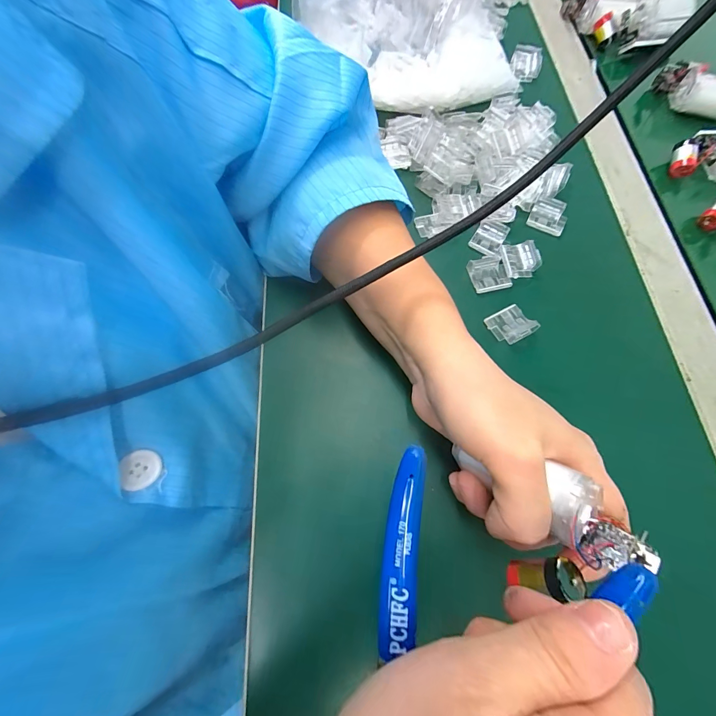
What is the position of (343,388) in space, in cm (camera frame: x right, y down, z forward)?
(-1.1, 2.4, 25.3)

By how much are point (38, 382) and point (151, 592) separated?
0.118 meters

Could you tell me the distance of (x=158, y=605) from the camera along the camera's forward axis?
166 millimetres

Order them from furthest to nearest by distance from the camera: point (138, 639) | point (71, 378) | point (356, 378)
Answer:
point (356, 378), point (138, 639), point (71, 378)

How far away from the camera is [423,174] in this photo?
279 millimetres

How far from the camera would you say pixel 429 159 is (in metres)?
0.277

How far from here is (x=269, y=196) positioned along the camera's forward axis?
20.4cm

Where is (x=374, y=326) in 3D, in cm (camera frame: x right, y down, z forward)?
(1.1, -2.0, 20.6)

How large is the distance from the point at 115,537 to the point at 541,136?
1.370 feet

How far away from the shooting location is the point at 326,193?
18.9 centimetres

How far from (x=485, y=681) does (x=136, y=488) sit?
6.37 inches

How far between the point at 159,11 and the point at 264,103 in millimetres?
51

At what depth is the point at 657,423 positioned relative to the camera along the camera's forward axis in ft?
0.713

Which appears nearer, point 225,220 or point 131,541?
point 131,541

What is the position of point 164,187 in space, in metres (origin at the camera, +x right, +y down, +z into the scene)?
(-0.094, -0.083, 0.159)

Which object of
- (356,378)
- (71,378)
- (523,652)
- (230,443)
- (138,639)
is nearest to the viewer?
(523,652)

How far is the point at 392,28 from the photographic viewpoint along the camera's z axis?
13.58 inches

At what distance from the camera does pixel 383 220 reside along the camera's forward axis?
19.0 centimetres

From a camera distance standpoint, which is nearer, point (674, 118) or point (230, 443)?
point (230, 443)

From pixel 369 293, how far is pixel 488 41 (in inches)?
12.09

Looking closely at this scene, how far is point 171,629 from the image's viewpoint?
0.555 ft

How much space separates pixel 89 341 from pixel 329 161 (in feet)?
0.516
